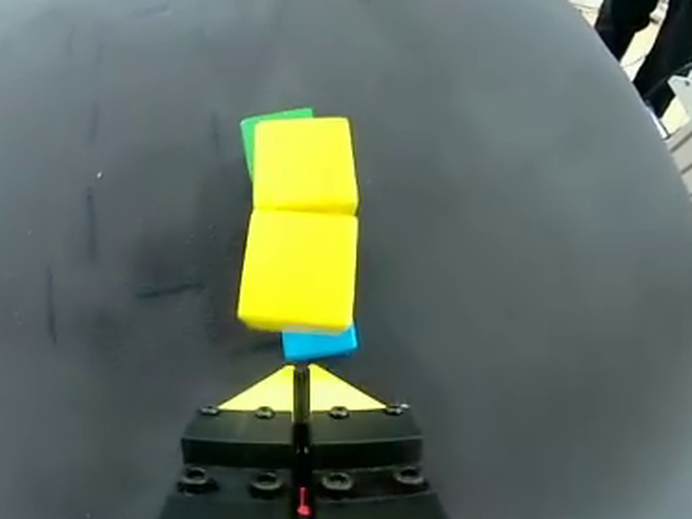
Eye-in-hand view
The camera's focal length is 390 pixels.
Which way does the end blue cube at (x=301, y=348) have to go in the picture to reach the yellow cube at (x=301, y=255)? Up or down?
up
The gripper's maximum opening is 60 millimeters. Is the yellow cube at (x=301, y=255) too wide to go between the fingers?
nope
